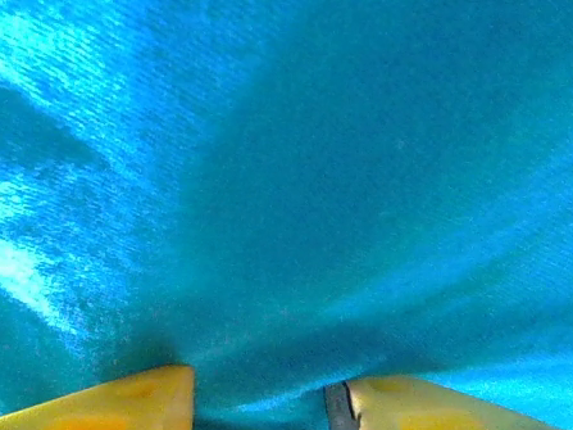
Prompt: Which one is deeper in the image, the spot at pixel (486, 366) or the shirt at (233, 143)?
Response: spot at pixel (486, 366)

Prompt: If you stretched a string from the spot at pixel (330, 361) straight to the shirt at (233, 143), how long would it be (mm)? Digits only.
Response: 45

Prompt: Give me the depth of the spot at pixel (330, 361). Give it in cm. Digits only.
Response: 8.5

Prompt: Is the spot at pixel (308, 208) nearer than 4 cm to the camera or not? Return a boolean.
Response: false

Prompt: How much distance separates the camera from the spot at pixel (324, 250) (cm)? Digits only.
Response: 6.8

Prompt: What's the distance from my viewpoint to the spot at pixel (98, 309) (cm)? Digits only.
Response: 7.4

